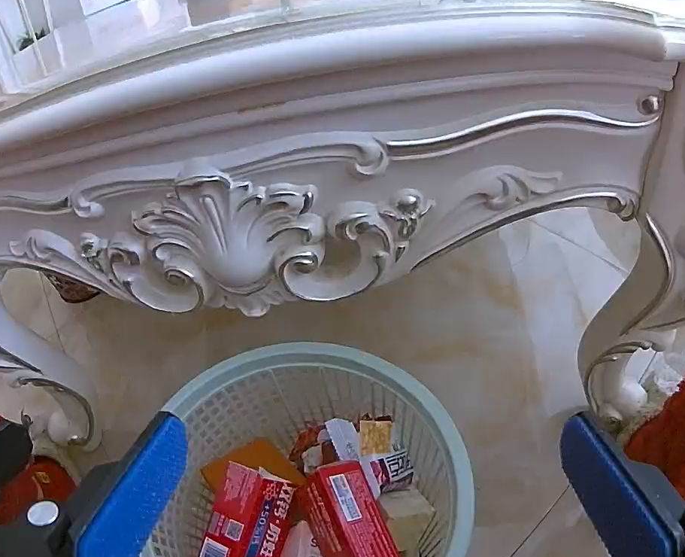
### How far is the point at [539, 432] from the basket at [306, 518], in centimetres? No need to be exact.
About 35 cm.

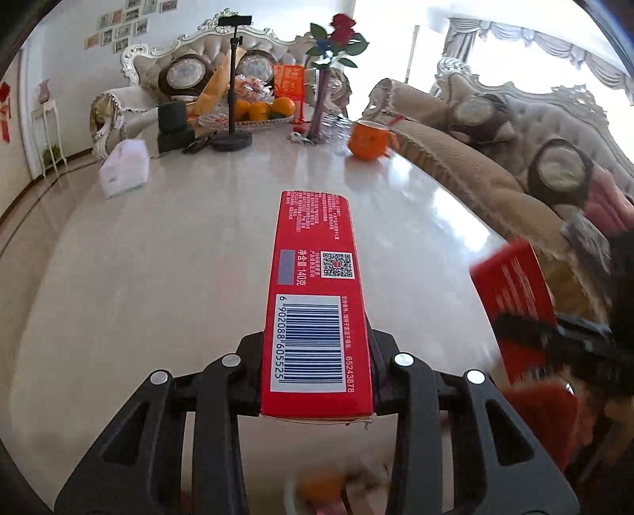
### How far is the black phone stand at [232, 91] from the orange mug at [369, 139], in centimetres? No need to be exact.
About 34 cm.

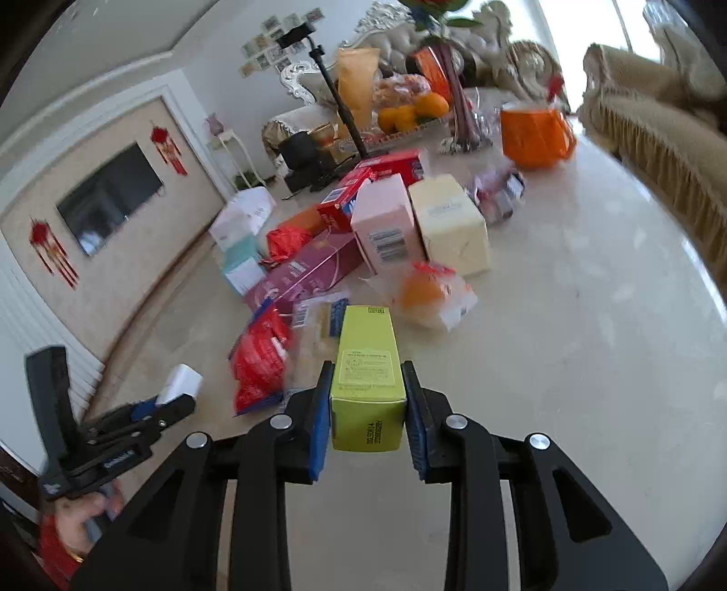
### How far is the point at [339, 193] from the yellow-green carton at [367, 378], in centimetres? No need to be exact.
About 27 cm.

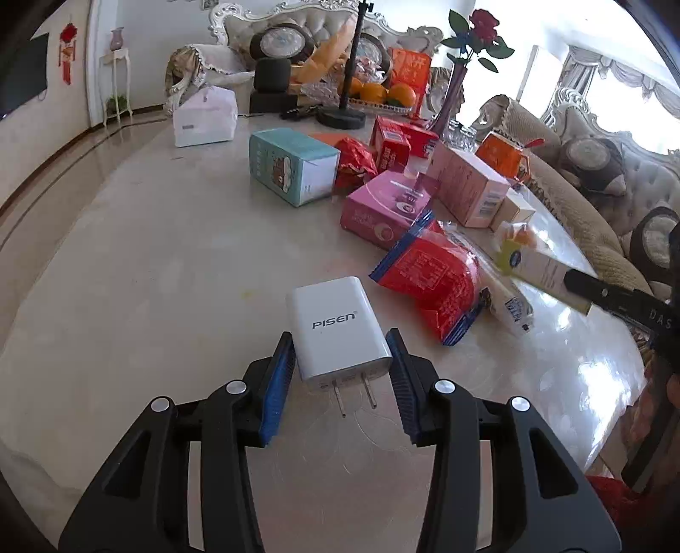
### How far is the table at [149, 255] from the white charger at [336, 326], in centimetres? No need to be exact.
About 16 cm.

